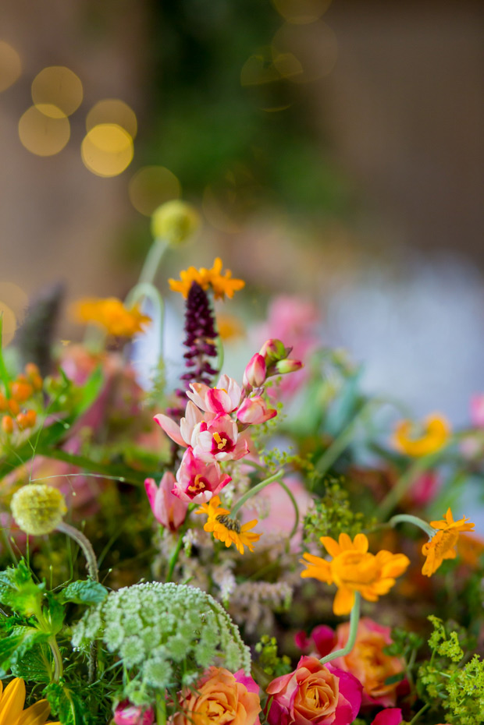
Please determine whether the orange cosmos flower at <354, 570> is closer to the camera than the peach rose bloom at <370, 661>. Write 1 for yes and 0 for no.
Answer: 1
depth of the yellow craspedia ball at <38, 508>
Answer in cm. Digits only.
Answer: 37.2
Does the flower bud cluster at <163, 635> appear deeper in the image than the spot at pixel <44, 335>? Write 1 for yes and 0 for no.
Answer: 0
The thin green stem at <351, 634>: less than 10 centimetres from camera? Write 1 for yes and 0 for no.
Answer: 0
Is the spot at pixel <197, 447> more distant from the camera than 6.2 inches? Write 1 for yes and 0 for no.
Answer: 1
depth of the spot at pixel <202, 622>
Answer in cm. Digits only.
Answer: 35.6
